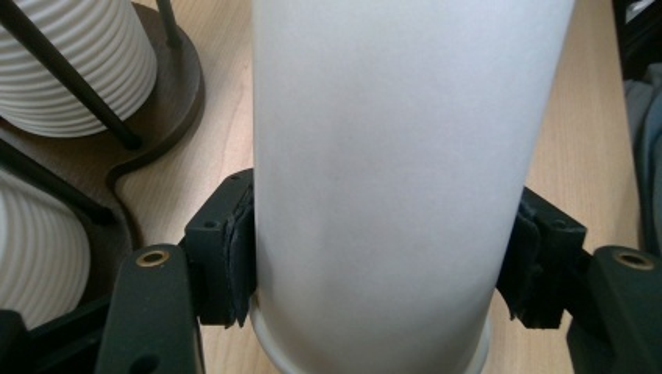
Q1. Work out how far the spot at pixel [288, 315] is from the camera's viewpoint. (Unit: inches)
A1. 3.0 in.

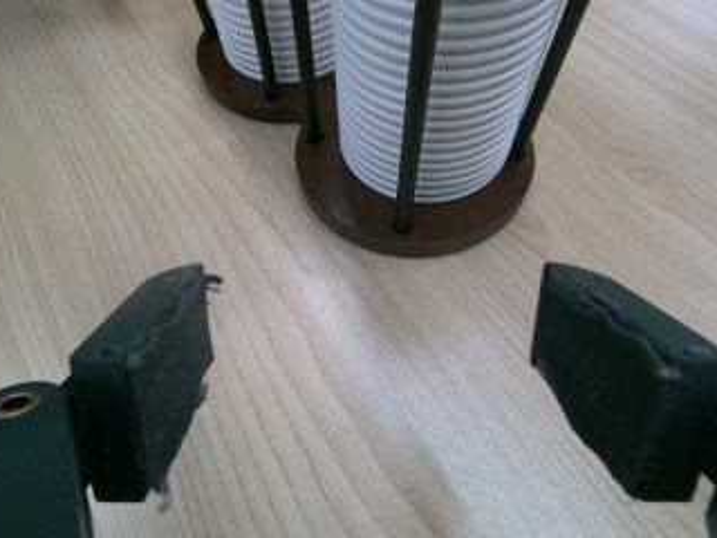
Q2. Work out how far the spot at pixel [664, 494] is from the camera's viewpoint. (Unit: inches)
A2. 2.9 in.

